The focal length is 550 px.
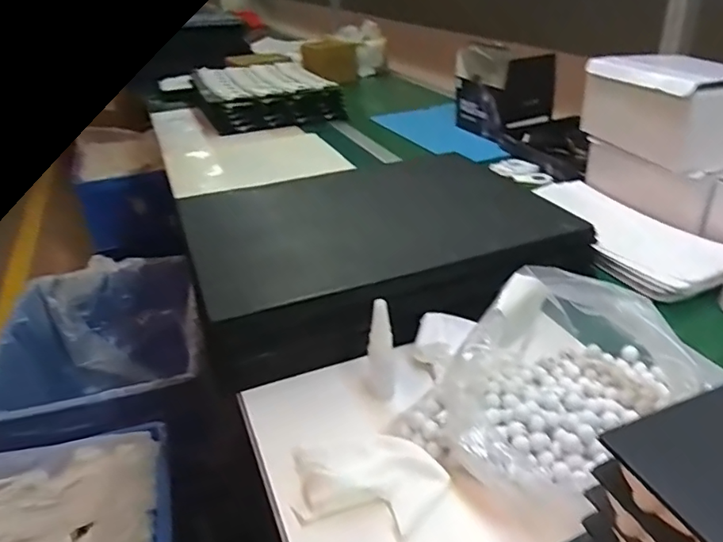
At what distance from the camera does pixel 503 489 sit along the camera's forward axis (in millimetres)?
454

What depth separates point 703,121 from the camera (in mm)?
736

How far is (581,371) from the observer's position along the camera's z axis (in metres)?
0.578

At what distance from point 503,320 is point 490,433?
10.5cm

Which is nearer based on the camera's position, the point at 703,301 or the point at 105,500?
the point at 703,301

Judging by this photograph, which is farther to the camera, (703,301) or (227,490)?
(227,490)

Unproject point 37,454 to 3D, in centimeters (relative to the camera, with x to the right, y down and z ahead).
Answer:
(-47.5, 27.0, 84.3)

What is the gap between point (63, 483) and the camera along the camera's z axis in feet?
2.717

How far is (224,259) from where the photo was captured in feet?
2.781

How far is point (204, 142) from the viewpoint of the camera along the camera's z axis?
4.884ft

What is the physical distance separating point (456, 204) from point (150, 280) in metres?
0.788

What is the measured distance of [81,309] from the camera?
1.313 meters

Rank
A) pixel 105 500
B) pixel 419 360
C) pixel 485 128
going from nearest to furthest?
1. pixel 419 360
2. pixel 105 500
3. pixel 485 128

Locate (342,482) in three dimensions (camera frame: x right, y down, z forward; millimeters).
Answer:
(-15, 175, 455)

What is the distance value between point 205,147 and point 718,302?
3.999ft

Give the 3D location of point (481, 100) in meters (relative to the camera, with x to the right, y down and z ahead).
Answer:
(0.301, -0.427, 1.354)

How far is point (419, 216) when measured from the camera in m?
0.994

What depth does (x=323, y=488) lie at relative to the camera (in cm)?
46.0

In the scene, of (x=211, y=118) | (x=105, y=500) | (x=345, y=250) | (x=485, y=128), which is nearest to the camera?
(x=105, y=500)

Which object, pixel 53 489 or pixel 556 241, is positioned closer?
pixel 556 241

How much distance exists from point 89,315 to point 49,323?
0.274 feet

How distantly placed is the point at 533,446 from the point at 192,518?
0.924m

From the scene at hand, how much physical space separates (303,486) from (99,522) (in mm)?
455
